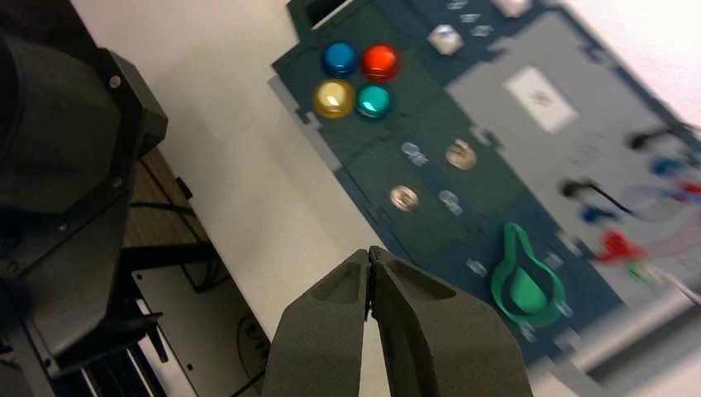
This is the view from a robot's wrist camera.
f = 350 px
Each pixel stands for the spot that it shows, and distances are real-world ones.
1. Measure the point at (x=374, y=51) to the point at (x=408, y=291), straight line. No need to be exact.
9 inches or so.
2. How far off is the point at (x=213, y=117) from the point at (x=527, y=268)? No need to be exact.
Just about 14 inches.
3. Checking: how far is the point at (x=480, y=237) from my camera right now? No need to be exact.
Close to 10 inches.
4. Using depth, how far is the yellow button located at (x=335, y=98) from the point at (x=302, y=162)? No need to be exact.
Just about 4 inches.
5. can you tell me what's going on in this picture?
a robot gripper is pointed down over a white surface with a panel that has colorful round buttons, metal knobs or studs, a green teardrop-shaped piece and some cables on it, with dark machinery off to the left.
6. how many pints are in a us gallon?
there are 8 pints in a us gallon.
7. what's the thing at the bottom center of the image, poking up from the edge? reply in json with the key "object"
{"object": "gripper fingers"}
